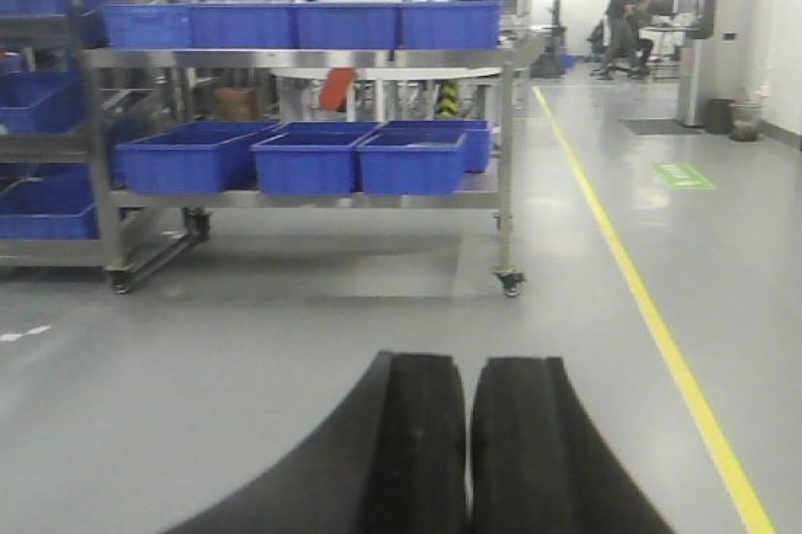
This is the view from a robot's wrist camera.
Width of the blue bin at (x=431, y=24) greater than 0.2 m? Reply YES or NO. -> NO.
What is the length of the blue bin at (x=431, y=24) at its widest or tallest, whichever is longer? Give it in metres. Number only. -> 0.33
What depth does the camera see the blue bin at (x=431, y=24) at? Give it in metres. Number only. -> 2.44
